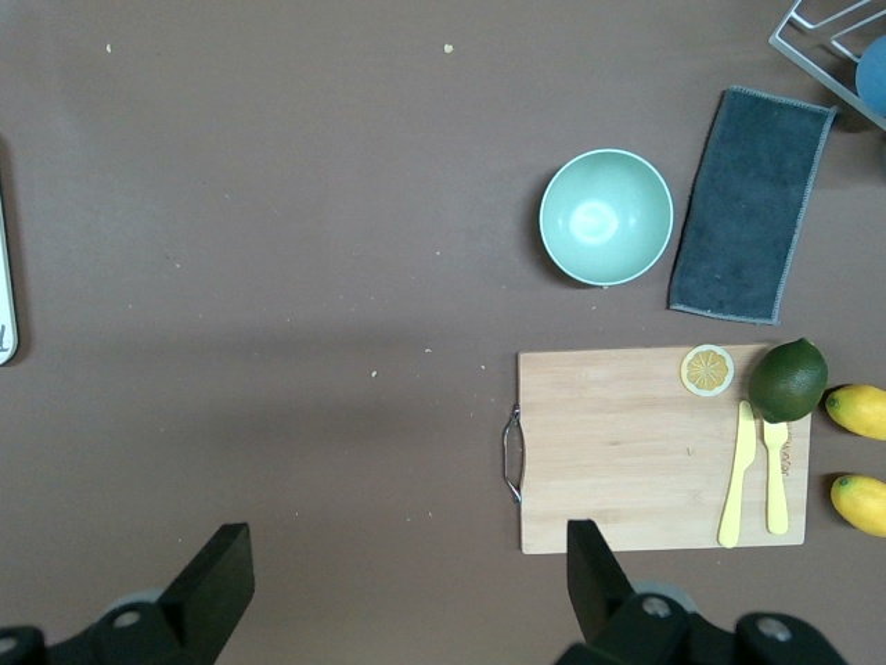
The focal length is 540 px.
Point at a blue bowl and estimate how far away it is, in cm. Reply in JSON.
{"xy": [607, 207], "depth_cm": 56.5}
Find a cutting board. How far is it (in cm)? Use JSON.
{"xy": [626, 450], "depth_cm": 60.1}
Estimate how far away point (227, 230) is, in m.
0.580
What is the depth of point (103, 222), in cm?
57.9
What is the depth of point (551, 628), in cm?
64.1
